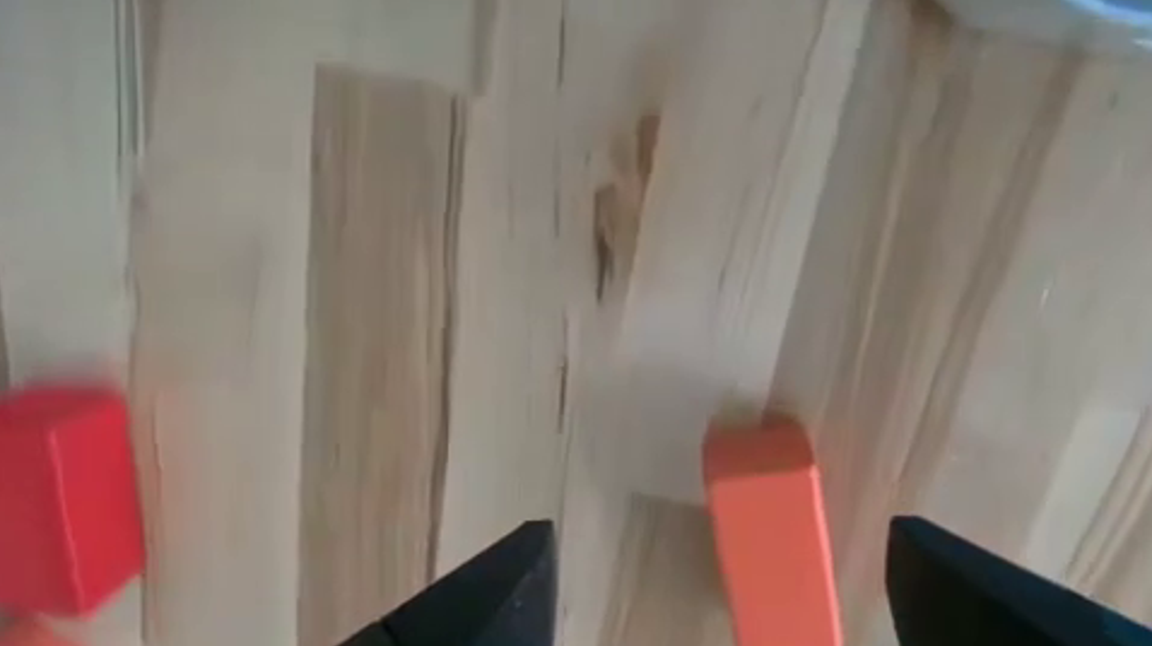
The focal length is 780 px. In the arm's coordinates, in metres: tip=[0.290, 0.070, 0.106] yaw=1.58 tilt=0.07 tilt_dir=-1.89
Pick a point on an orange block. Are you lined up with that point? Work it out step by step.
Orange block: at (762, 466)
Where the gripper would land: (720, 347)
Offset right in the picture ≈ 0.012 m
Offset up in the picture ≈ -0.026 m
Picture right, in the arm's axes = (cos(yaw), sin(yaw)) = (cos(1.58), sin(1.58)) = (-0.009, 1.000)
Picture up, in the arm's axes = (-sin(yaw), cos(yaw)) = (-1.000, -0.009)
Move = offset right × picture right + offset up × picture up = 0.012 × (-0.009, 1.000) + (-0.026) × (-1.000, -0.009) = (0.026, 0.012) m
Goal = tip + move = (0.290, 0.070) + (0.026, 0.012) = (0.316, 0.082) m
Distance to move = √(0.026² + 0.012²) = 0.029 m
Lined up (within 0.02 m)? 0.029 ≥ 0.02, so no
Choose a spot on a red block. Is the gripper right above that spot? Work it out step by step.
Red block: at (39, 442)
Where the gripper would land: (720, 347)
Offset right in the picture ≈ -0.181 m
Offset up in the picture ≈ -0.022 m
Picture right, in the arm's axes = (cos(yaw), sin(yaw)) = (cos(1.58), sin(1.58)) = (-0.009, 1.000)
Picture up, in the arm's axes = (-sin(yaw), cos(yaw)) = (-1.000, -0.009)
Move = offset right × picture right + offset up × picture up = -0.181 × (-0.009, 1.000) + (-0.022) × (-1.000, -0.009) = (0.024, -0.181) m
Goal = tip + move = (0.290, 0.070) + (0.024, -0.181) = (0.314, -0.111) m
Distance to move = √(0.024² + (-0.181)²) = 0.183 m
Lined up (within 0.02 m)? 0.183 ≥ 0.02, so no
